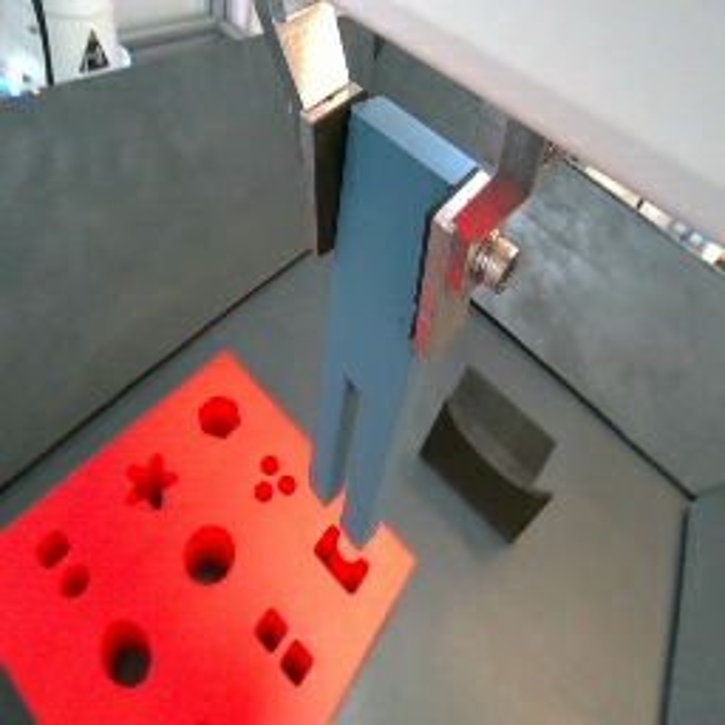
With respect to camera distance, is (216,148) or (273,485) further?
(216,148)

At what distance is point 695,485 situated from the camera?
55.2 centimetres

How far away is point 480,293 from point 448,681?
0.398 meters

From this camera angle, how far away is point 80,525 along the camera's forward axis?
314mm

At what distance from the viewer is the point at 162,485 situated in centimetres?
37.6

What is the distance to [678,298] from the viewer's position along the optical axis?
545 mm

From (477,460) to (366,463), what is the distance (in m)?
0.284

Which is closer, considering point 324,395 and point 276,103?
point 324,395

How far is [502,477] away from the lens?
16.84 inches

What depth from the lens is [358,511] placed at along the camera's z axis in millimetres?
202

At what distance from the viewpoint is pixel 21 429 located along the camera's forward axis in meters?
0.364

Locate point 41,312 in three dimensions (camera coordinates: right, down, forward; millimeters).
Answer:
(-266, -34, 374)

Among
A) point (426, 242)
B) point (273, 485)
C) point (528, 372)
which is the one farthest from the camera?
point (528, 372)

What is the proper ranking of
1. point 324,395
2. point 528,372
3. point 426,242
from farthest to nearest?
point 528,372 > point 324,395 > point 426,242

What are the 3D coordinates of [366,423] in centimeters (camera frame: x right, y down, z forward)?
(0.5, 1.7, 17.4)

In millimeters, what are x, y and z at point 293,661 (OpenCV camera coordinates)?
(-45, 164, 326)

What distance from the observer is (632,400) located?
0.574m

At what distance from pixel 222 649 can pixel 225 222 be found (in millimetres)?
345

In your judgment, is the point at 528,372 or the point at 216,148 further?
the point at 528,372

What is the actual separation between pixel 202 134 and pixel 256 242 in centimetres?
10.7

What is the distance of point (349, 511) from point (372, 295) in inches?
3.63

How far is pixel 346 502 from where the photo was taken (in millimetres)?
209

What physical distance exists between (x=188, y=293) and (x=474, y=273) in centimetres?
42.5
